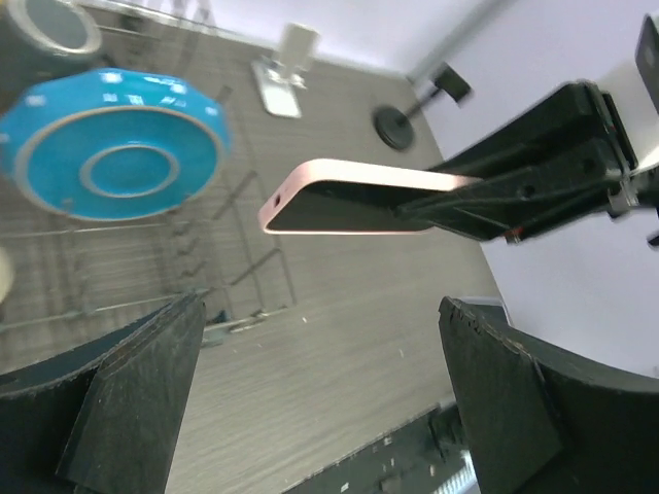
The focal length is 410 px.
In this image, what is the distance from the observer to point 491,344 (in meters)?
0.102

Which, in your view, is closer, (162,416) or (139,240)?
(162,416)

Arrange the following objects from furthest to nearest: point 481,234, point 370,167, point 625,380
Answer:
point 481,234, point 370,167, point 625,380

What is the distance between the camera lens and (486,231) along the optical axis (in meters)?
0.281

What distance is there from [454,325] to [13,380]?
0.113 meters

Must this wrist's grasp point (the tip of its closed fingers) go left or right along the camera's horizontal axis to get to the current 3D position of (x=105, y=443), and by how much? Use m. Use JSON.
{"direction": "left", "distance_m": 0.043}

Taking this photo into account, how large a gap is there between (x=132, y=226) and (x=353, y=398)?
1.224 feet

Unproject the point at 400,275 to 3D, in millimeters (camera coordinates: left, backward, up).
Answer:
(-125, -729, -47)

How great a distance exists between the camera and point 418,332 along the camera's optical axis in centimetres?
70.1

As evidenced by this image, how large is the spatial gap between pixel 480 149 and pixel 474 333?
169 millimetres

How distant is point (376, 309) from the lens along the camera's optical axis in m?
0.666

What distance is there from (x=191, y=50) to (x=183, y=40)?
0.76 inches

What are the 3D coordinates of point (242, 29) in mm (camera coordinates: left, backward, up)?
(166, -755, 414)

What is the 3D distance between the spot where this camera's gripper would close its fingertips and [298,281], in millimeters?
451

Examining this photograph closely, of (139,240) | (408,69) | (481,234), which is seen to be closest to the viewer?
(481,234)

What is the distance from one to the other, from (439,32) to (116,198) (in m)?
0.847

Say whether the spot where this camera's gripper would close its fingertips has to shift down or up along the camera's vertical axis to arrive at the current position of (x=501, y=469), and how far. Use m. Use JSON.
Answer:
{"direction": "down", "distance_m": 0.035}

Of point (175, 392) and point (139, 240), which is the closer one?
point (175, 392)

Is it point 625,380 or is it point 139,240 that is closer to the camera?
point 625,380

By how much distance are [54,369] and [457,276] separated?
0.813 metres

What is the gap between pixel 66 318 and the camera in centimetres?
41.5

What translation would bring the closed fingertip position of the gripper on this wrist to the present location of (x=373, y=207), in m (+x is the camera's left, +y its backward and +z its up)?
(-0.029, -0.097, 0.044)

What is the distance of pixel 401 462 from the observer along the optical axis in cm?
58.2

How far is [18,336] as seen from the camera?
1.271ft

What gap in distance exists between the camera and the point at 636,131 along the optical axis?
21.6cm

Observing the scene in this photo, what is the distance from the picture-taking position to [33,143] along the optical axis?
0.297 m

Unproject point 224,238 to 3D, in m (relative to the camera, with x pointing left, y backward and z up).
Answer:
(0.145, -0.555, 0.015)
